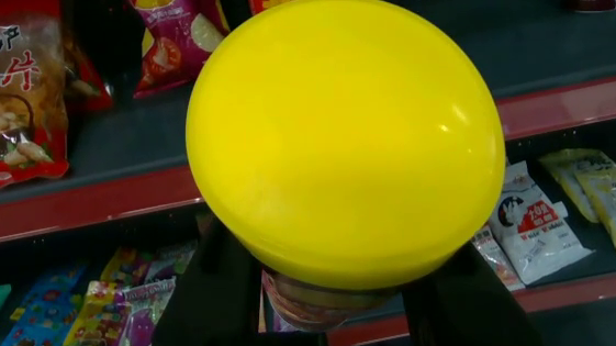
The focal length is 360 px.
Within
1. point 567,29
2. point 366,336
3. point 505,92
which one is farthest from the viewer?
point 366,336

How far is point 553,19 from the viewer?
1.410ft

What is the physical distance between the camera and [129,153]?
36.2cm

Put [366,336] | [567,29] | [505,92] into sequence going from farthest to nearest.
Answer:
[366,336] → [567,29] → [505,92]

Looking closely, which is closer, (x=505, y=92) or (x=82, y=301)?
(x=505, y=92)

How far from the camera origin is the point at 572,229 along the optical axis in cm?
66.8

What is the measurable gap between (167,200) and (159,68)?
0.208 metres

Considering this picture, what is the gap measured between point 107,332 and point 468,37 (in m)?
0.764

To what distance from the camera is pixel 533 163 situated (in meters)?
0.769

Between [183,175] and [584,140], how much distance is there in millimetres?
855

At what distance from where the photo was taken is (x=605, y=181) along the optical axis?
27.15 inches

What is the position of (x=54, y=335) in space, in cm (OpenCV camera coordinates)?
(-49.1, 31.4, 66.4)

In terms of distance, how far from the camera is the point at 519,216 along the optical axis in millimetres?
657

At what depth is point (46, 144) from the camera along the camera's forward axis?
0.364 meters

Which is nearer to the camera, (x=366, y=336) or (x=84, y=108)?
(x=84, y=108)

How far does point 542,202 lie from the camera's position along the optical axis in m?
0.667

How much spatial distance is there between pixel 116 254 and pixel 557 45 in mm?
832

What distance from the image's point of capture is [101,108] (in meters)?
0.473

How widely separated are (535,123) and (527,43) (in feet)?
0.410

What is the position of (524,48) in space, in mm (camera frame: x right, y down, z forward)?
(230, -132, 382)

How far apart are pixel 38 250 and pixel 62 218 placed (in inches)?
22.84

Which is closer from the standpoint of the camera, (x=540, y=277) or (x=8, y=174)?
(x=8, y=174)

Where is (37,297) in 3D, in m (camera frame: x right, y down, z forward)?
(-0.567, 0.261, 0.722)
